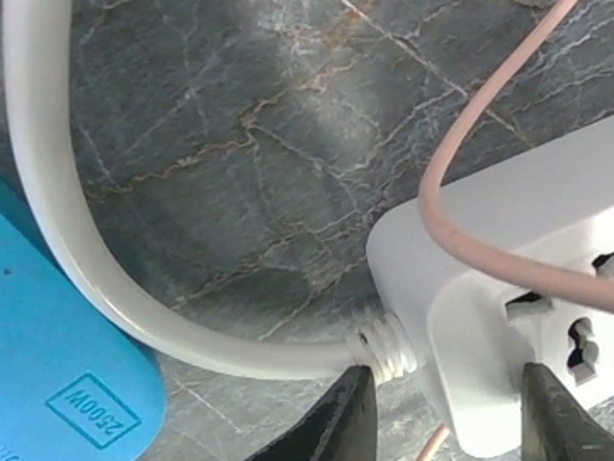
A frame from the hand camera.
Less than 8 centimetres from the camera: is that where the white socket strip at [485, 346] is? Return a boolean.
False
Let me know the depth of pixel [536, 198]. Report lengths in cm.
13.8 centimetres.
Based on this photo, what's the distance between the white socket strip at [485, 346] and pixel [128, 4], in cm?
8.3 centimetres.
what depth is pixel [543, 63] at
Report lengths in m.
0.147 metres.
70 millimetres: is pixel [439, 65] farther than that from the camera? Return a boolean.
True
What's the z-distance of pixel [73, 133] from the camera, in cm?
13.1 centimetres.
